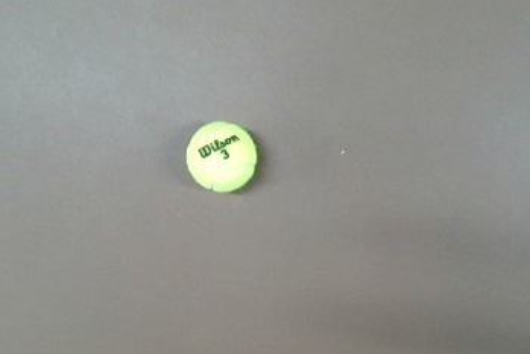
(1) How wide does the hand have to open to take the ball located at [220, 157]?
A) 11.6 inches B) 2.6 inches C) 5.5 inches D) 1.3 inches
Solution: B
